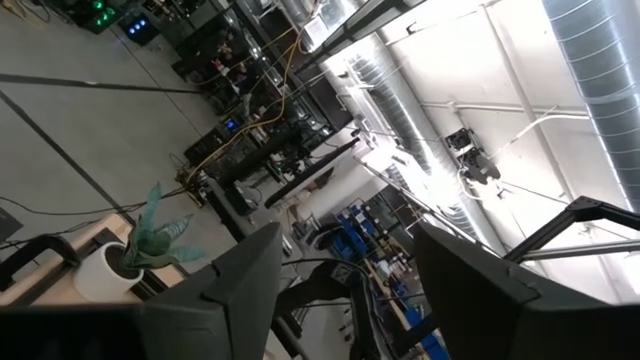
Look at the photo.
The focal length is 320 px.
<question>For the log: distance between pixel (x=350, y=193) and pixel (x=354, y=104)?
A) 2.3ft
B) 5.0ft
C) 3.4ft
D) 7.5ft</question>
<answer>B</answer>
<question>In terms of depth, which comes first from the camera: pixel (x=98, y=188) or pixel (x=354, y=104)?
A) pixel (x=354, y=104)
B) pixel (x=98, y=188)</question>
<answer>B</answer>
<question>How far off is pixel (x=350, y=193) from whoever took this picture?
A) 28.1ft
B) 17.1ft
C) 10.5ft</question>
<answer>B</answer>
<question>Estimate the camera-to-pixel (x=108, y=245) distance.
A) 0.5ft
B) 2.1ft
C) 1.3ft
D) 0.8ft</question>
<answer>B</answer>
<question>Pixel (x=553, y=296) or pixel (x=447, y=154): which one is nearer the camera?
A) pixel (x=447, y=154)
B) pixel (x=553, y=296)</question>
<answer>B</answer>
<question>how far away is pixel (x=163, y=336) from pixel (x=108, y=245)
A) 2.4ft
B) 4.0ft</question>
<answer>A</answer>
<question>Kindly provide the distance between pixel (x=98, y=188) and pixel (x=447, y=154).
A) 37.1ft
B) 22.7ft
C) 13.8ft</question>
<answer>C</answer>
